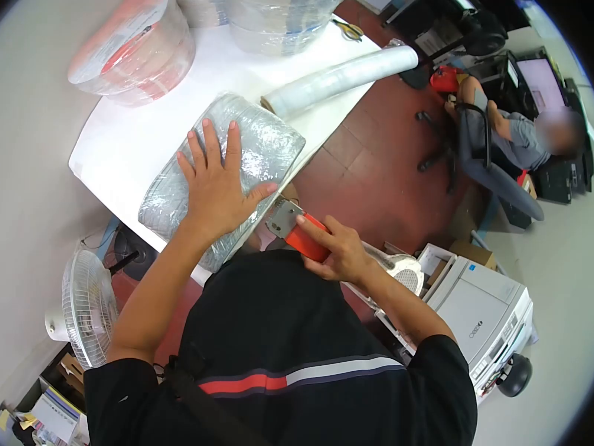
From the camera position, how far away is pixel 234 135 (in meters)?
0.309

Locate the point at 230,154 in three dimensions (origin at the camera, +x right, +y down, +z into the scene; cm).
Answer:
(-9.7, -10.2, 31.7)

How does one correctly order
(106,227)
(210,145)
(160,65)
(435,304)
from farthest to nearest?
(435,304), (106,227), (160,65), (210,145)

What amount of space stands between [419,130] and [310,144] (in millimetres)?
1248

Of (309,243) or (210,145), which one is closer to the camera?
(210,145)

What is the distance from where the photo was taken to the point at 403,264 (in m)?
1.003

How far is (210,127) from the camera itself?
0.306 m

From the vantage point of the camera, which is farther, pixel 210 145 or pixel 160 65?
pixel 160 65

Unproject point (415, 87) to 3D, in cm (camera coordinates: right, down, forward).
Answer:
(89.6, -100.6, 129.6)

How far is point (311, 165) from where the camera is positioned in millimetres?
1299

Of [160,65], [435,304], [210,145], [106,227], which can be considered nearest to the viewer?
[210,145]

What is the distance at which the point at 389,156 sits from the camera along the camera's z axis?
1.350 metres

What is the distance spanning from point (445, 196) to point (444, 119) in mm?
598

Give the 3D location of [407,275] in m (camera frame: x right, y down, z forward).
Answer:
(0.561, 0.257, 1.033)

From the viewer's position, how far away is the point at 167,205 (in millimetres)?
321

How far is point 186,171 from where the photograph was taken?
319 millimetres

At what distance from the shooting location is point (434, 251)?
1436mm

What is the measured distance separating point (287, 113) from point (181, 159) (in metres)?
0.268

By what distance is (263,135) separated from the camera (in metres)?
0.335

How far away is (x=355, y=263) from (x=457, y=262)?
1.160 m

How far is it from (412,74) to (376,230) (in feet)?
4.005

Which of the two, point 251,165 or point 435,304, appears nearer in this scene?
point 251,165

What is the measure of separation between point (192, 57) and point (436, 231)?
181.8cm
